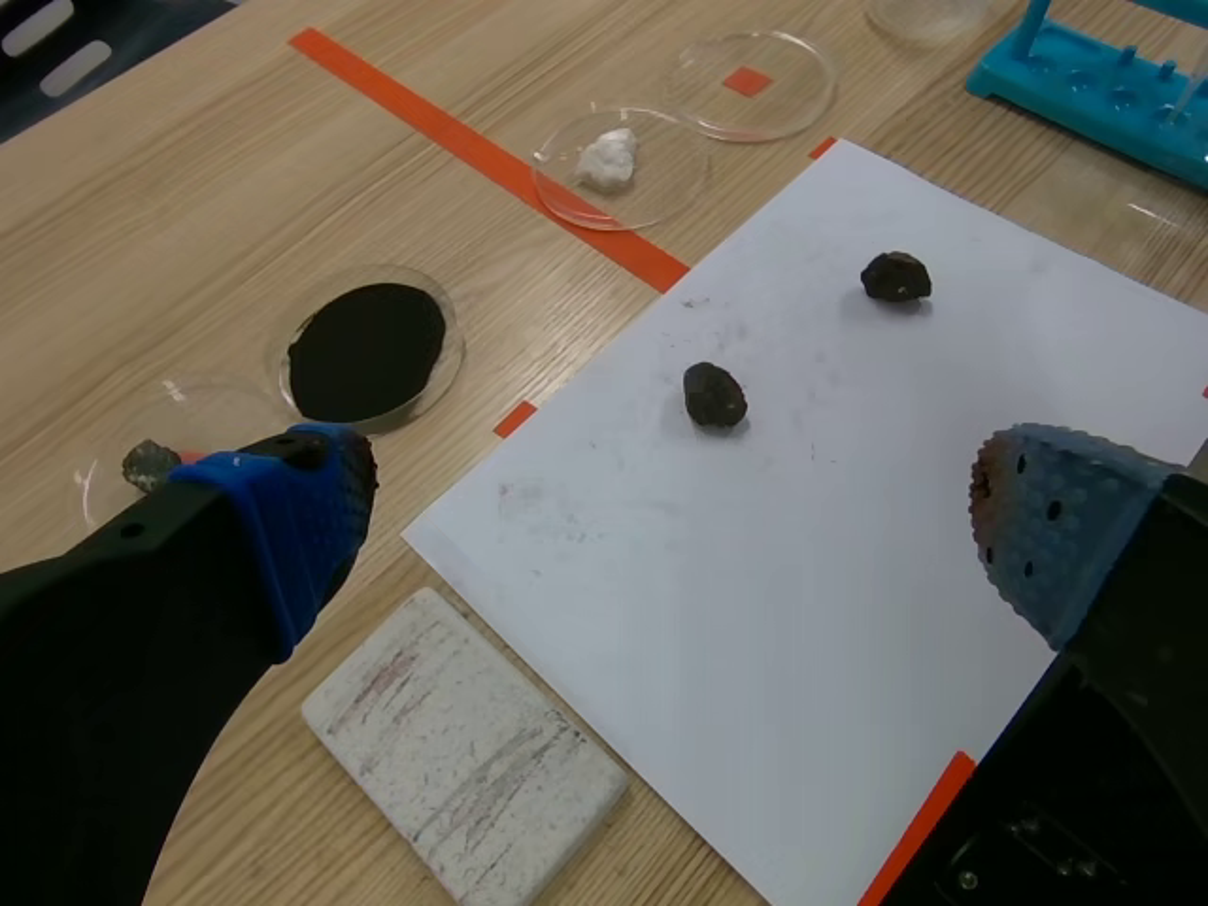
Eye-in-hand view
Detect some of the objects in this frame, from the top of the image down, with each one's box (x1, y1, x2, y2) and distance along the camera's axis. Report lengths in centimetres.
blue test tube rack: [966, 0, 1208, 189]; 35.8 cm
clear petri dish: [663, 32, 836, 143]; 40.5 cm
clear petri dish: [534, 106, 710, 230]; 37.8 cm
white mineral chunk: [574, 128, 638, 194]; 36.7 cm
white paper sheet: [404, 143, 1208, 906]; 27.9 cm
dark rock: [861, 251, 932, 302]; 31.4 cm
clear petri dish: [268, 264, 464, 434]; 33.1 cm
black powder: [287, 283, 445, 423]; 33.4 cm
dark rock: [683, 362, 747, 428]; 29.4 cm
clear petri dish: [74, 378, 289, 530]; 33.0 cm
dark rock: [123, 440, 183, 495]; 29.9 cm

